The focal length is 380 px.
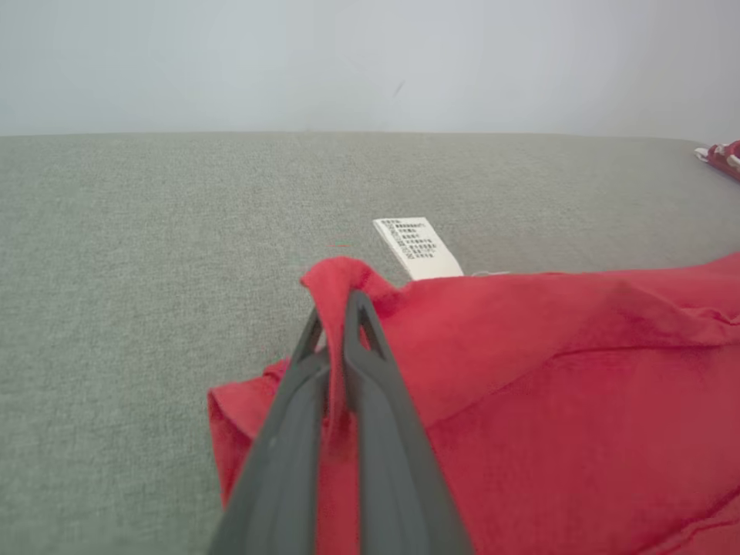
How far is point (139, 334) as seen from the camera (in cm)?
15.7

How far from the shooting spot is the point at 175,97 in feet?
1.41

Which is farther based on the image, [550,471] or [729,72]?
[729,72]

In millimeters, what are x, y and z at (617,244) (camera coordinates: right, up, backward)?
(178, 23, -284)

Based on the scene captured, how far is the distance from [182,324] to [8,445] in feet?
0.25

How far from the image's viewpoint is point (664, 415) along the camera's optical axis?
18.2 centimetres

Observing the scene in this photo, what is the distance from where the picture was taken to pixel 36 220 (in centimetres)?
19.6

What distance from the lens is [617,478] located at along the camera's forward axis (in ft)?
0.51

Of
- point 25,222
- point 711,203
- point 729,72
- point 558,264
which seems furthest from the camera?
point 729,72

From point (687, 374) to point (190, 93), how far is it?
0.52 meters

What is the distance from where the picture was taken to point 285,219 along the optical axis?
232 mm

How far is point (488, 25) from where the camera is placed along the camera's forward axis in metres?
0.50

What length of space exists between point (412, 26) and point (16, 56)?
44.2cm

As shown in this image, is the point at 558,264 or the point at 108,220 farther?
the point at 558,264

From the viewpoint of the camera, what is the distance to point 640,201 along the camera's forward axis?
347mm

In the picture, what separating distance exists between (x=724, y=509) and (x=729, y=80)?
2.829ft

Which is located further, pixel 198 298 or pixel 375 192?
pixel 375 192

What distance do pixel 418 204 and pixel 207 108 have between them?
333 millimetres

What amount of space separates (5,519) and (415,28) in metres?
0.56

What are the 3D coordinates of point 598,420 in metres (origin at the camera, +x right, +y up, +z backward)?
(0.103, -0.065, -0.172)

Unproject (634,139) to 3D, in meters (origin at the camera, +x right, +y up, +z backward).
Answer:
(0.332, 0.174, -0.496)

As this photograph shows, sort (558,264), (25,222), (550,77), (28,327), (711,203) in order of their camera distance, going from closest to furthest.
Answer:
(28,327)
(25,222)
(558,264)
(711,203)
(550,77)

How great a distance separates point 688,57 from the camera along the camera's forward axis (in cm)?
64.0
